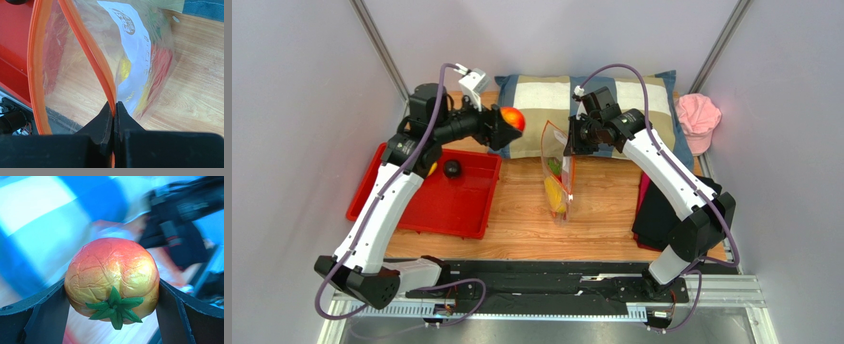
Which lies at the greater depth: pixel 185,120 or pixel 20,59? Pixel 20,59.
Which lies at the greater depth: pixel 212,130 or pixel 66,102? Pixel 66,102.
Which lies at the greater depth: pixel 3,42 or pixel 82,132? Pixel 3,42.
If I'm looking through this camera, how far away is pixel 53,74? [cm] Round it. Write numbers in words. Forty-six centimetres.
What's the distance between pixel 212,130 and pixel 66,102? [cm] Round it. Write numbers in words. Thirty-six centimetres.
